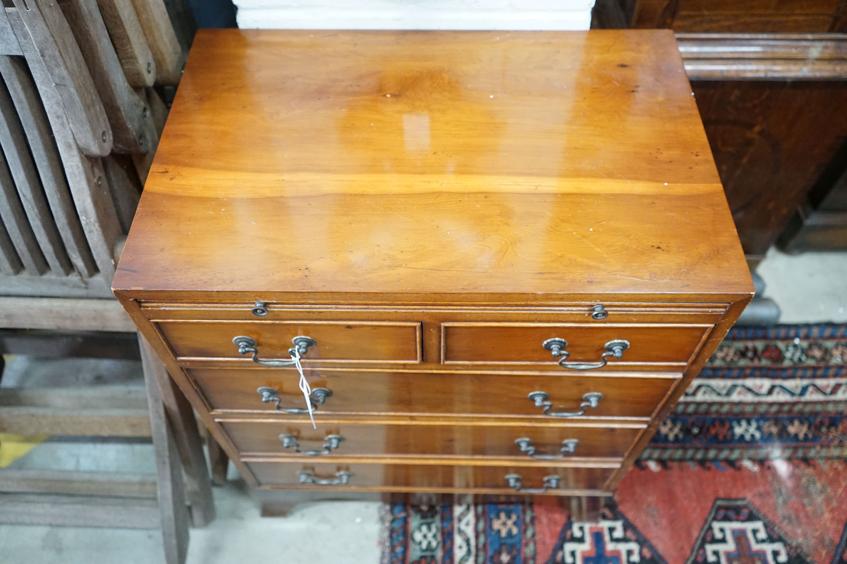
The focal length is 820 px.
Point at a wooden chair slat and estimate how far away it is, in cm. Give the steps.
Location: (74, 160)
Edge pixels: (16, 0), (113, 277)
Span in the image = sqrt((113 - 16)^2 + (277 - 0)^2) = 293 px
Physical span ≈ 39.3 cm
Distance = focal length * physical span / span in the image = 820 * 39.3 / 293 = 110.0 cm
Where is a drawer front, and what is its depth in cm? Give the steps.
Location: (430, 392)
Edge pixels: (200, 389), (664, 396)
Span in the image = sqrt((664 - 200)^2 + (396 - 389)^2) = 464 px
Physical span ≈ 63.6 cm
Distance = focal length * physical span / span in the image = 820 * 63.6 / 464 = 112.4 cm
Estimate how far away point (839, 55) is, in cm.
127.1
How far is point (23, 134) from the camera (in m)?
1.101
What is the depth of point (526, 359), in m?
1.046
